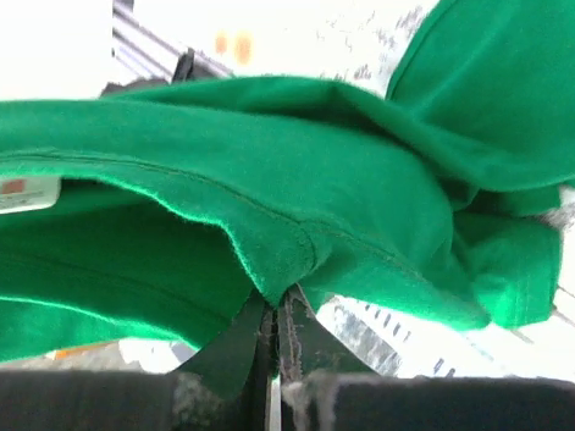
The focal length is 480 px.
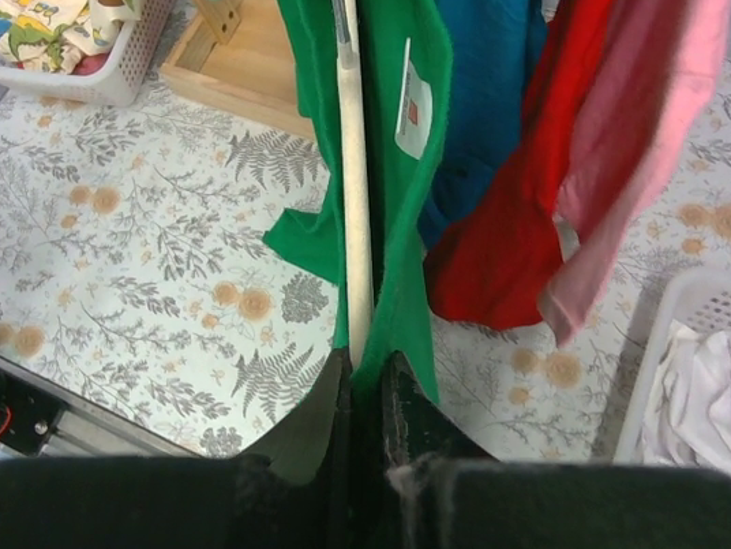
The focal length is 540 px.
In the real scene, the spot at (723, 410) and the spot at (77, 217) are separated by 78.1 cm, point to point.
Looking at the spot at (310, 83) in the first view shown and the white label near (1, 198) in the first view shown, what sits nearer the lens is the white label near (1, 198) in the first view shown.
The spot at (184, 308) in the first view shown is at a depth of 17.7 cm.
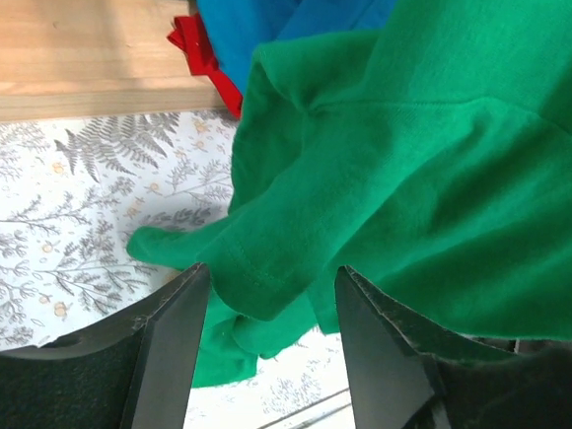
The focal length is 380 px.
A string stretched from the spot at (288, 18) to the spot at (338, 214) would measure 46.7 cm.
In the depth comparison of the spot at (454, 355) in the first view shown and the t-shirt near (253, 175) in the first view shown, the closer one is the t-shirt near (253, 175) in the first view shown.
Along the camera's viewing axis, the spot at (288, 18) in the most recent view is 52.4 cm out.
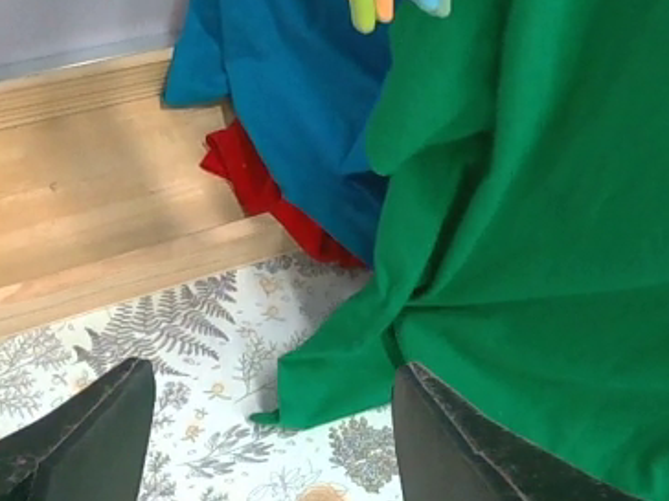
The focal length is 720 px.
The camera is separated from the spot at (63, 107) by 70.0 cm.
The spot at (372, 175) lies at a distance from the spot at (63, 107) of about 31.5 cm.
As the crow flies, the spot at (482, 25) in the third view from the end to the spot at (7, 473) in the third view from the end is 29.6 cm.
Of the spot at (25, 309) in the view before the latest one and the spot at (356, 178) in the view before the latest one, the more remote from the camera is the spot at (25, 309) in the view before the latest one.
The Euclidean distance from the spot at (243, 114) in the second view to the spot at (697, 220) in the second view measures 58.3 cm.
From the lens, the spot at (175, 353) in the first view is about 76.2 cm away.
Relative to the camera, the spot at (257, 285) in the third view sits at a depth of 15.4 cm.
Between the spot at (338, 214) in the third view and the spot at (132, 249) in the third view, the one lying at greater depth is the spot at (132, 249) in the third view.
